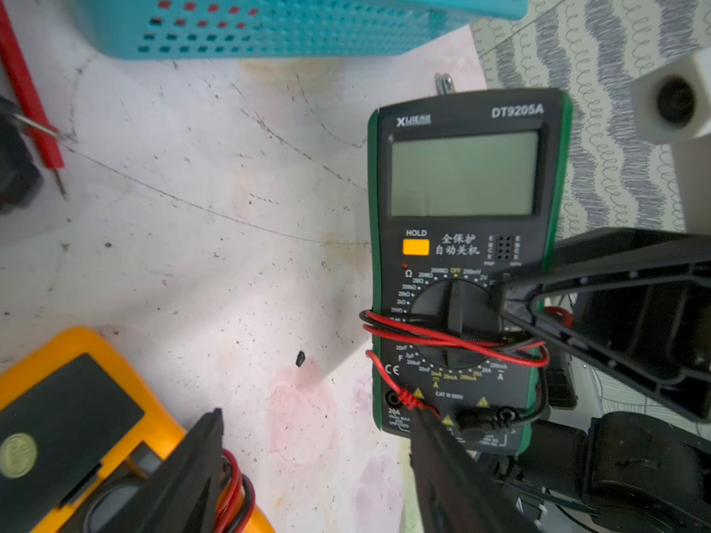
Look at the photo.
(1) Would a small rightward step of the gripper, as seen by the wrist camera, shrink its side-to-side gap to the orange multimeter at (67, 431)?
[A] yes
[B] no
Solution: [B] no
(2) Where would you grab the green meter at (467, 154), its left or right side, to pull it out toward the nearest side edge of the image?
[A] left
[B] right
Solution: [B] right
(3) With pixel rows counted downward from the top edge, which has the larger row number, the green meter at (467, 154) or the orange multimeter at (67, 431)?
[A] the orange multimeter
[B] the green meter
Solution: [A] the orange multimeter
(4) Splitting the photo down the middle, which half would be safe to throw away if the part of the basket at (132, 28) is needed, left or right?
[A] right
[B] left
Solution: [A] right
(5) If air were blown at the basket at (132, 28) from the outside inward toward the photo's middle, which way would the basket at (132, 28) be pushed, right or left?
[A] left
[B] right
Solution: [B] right
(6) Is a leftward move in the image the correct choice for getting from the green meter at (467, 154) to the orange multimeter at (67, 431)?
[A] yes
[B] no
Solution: [A] yes
